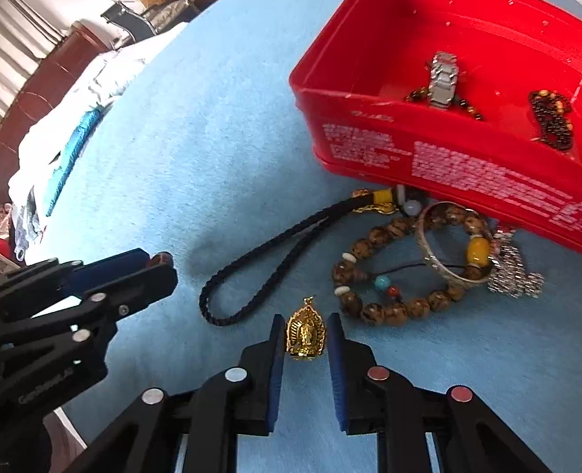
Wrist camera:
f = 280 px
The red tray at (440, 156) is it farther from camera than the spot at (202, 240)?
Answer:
no
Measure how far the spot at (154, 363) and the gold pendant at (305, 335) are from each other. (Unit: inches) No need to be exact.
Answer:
About 4 in.
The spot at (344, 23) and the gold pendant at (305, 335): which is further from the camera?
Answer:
The spot at (344, 23) is the farther one.
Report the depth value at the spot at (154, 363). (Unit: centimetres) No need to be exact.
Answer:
About 16 cm from the camera.
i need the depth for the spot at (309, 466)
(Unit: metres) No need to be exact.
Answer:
0.11 m or so.
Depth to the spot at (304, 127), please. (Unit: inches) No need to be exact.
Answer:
Close to 7 in.
